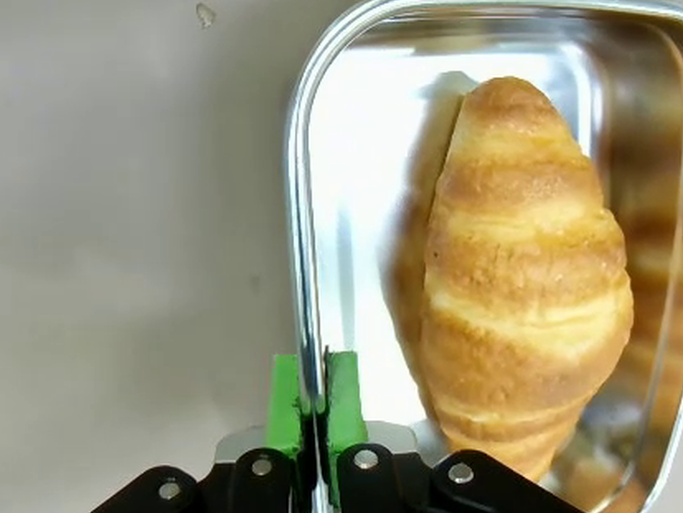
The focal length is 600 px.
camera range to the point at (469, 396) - 0.17m
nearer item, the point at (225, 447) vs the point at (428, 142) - the point at (225, 447)
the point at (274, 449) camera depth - 0.11m
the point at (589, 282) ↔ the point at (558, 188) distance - 0.03m
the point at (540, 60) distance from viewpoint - 0.17m
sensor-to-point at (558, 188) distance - 0.16m
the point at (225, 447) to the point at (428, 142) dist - 0.10m
